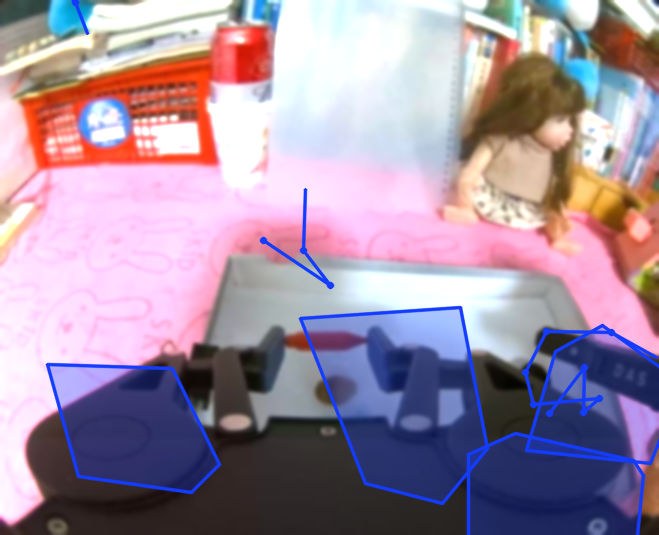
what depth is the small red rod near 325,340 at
13.9 cm.
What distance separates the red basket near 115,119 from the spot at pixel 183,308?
31.7 cm.
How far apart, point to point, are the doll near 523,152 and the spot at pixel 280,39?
31.1 cm.
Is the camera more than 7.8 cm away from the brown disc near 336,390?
Yes.
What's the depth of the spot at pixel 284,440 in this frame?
5.5 cm.
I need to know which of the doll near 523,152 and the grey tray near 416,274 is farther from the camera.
The doll.
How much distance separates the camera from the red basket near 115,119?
32.2 cm.
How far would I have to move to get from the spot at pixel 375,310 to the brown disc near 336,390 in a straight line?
7.6 cm.
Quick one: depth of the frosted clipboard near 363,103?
30.6 cm.
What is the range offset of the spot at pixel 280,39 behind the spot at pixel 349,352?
5.9 cm.
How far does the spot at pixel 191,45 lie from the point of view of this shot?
25.0 cm.
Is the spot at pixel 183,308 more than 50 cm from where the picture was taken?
No.
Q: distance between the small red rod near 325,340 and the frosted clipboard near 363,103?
27.0 cm.
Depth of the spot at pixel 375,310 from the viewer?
22.6 cm.
